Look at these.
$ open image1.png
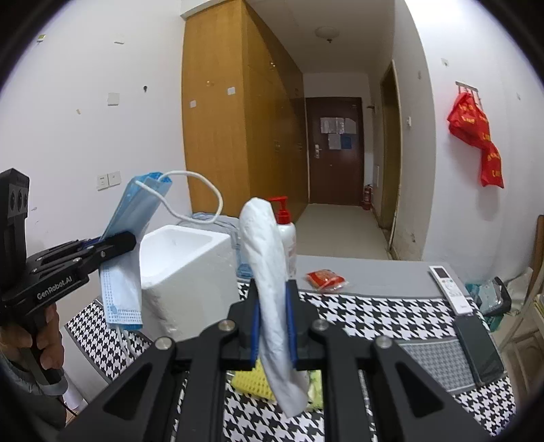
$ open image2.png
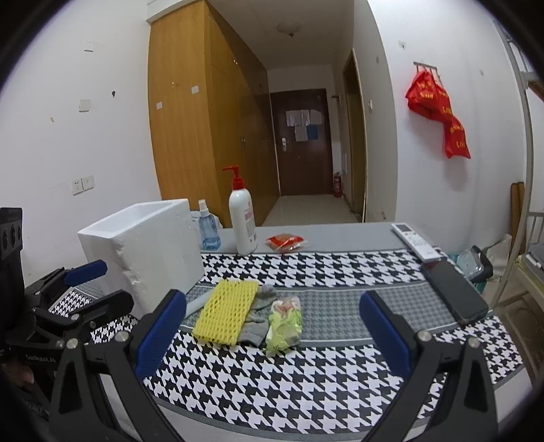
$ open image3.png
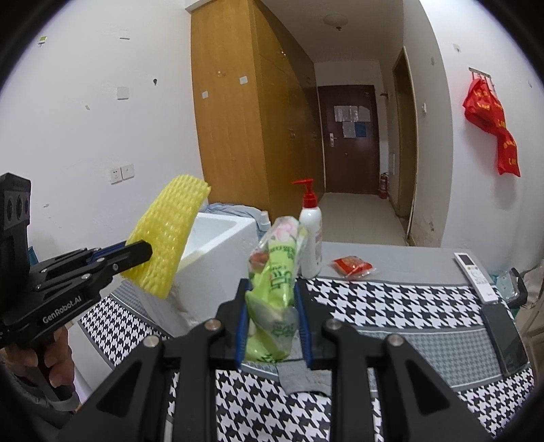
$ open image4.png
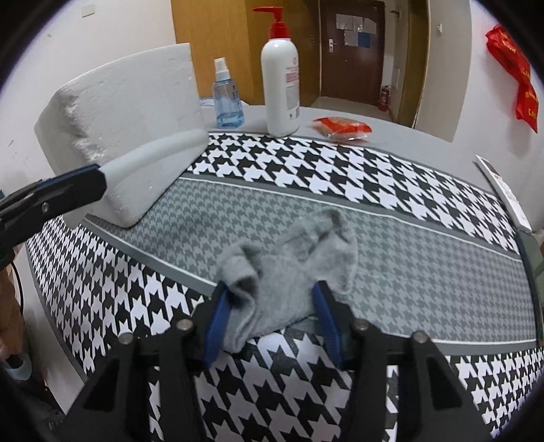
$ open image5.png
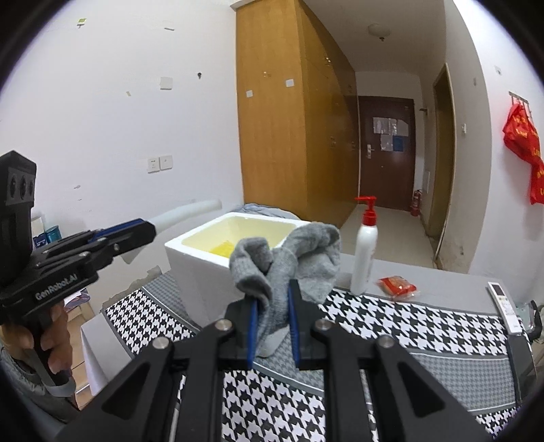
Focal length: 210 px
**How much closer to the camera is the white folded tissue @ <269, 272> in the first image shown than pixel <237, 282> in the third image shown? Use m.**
0.19 metres

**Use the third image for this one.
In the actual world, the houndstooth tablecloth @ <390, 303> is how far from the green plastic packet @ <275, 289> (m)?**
0.33 metres

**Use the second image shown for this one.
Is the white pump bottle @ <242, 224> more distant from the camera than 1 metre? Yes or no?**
no

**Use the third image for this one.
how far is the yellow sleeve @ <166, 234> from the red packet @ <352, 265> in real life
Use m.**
0.36 metres

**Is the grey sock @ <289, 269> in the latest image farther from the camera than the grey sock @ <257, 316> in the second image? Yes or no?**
no

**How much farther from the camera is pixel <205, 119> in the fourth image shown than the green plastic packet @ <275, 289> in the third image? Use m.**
0.28 metres

